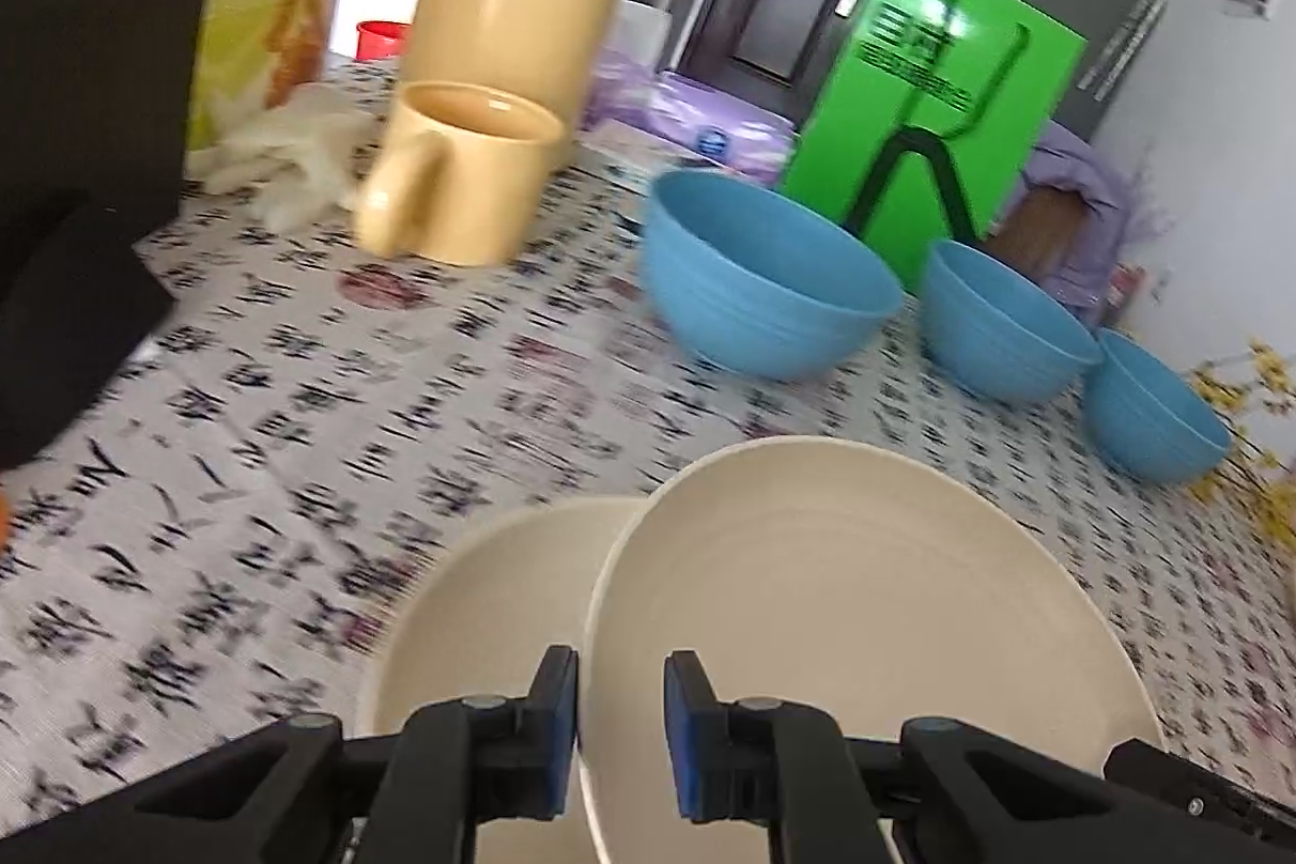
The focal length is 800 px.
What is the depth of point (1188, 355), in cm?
154.2
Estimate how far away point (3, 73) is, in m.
0.20
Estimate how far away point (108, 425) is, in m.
0.25
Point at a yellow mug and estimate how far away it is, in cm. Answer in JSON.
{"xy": [460, 171], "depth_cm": 37.4}
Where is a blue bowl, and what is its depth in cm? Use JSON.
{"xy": [764, 288], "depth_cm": 35.4}
